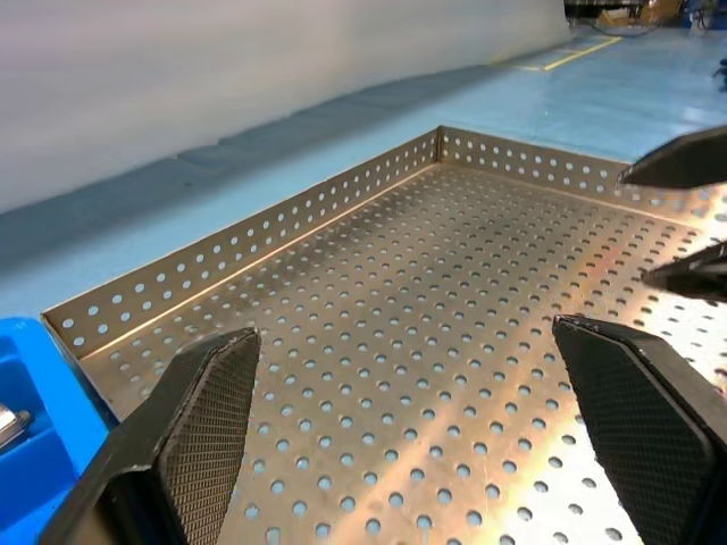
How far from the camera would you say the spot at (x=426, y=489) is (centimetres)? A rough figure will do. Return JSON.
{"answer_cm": 20}
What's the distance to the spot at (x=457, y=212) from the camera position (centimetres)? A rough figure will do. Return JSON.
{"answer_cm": 40}
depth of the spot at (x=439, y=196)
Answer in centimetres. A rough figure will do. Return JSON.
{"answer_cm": 43}
